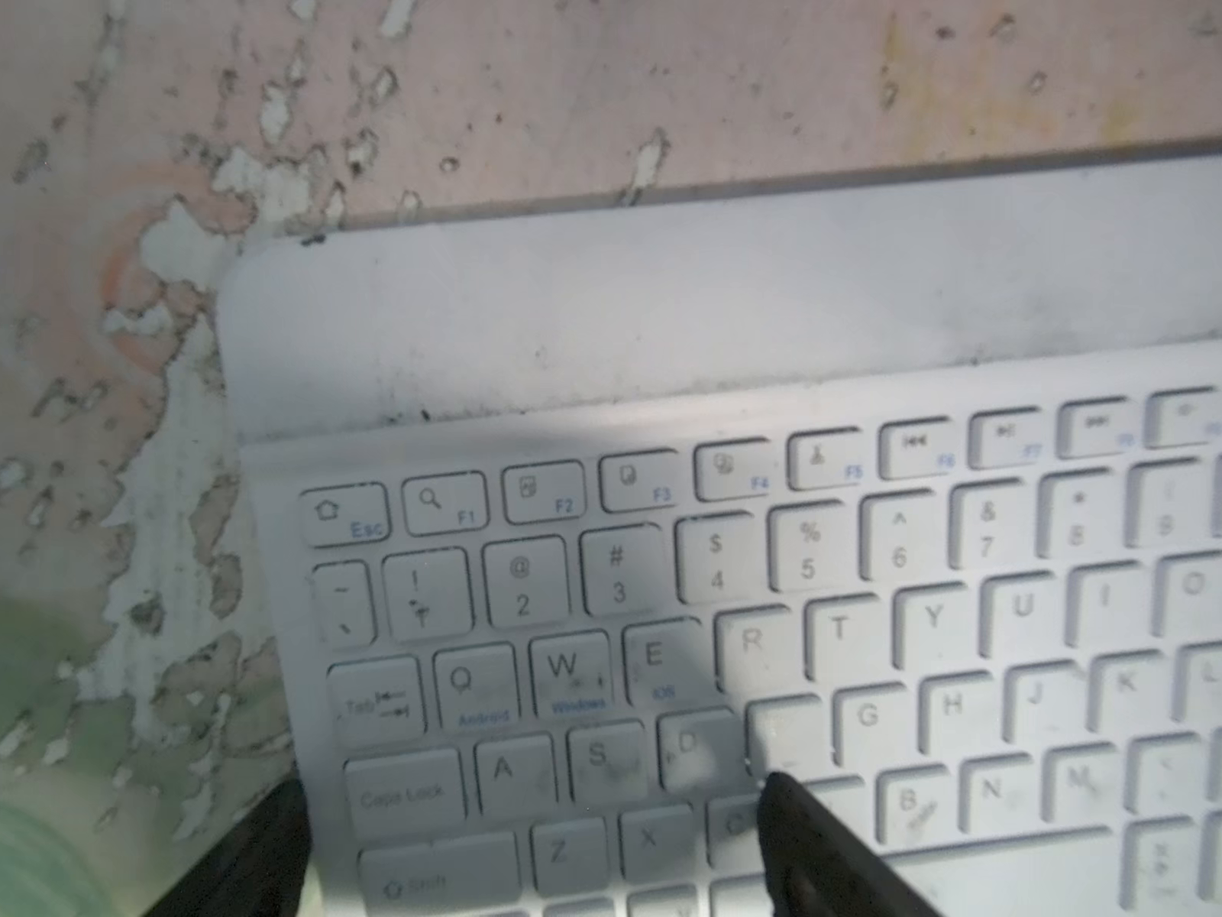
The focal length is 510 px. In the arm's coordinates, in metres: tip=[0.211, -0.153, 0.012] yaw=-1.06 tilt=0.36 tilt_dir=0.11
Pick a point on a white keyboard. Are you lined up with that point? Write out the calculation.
White keyboard: at (931, 590)
Spot straight below the gripper: (542, 767)
Gap right in the image ≈ 0.069 m
Gap up in the image ≈ 0.031 m
Image right, in the arm's axes = (cos(yaw), sin(yaw)) = (cos(-1.06), sin(-1.06)) = (0.489, -0.872)
Image up, in the arm's axes = (-sin(yaw), cos(yaw)) = (0.872, 0.489)
Move = gap right * image right + gap up * image up = 0.069 * (0.489, -0.872) + 0.031 * (0.872, 0.489) = (0.061, -0.045) m
Goal = tip + move = (0.211, -0.153) + (0.061, -0.045) = (0.272, -0.198) m
Distance to move = sqrt(0.061^2 + (-0.045)^2) = 0.076 m
Lined up (within 0.02 m)? 0.076 >= 0.02, so no
